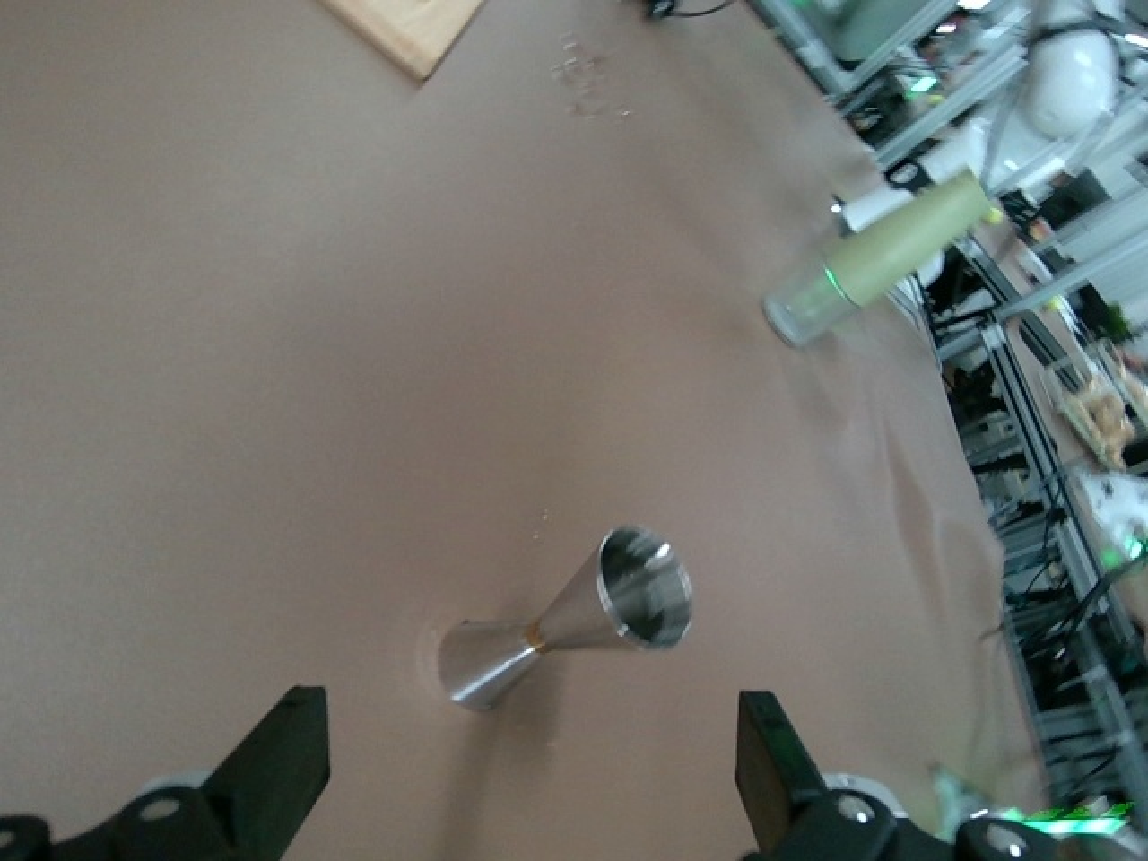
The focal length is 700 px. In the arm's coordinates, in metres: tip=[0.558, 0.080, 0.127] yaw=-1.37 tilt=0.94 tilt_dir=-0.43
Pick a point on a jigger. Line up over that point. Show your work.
Jigger: pixel (628, 600)
Going straight down, the gripper lands at: (314, 784)
Gap right in the picture ~ 0.066 m
Gap up in the picture ~ 0.054 m
Picture right, in the arm's axes = (cos(yaw), sin(yaw)) = (cos(-1.37), sin(-1.37)) = (0.199, -0.980)
Picture up, in the arm's axes = (-sin(yaw), cos(yaw)) = (0.980, 0.199)
Move = gap right * picture right + gap up * picture up = 0.066 * (0.199, -0.980) + 0.054 * (0.980, 0.199) = (0.066, -0.054) m
New position = tip + move = (0.558, 0.080) + (0.066, -0.054) = (0.624, 0.026) m
Distance to move = sqrt(0.066**2 + (-0.054)**2) = 0.085 m
Lined up already (within 0.02 m)? 0.085 >= 0.02, so no
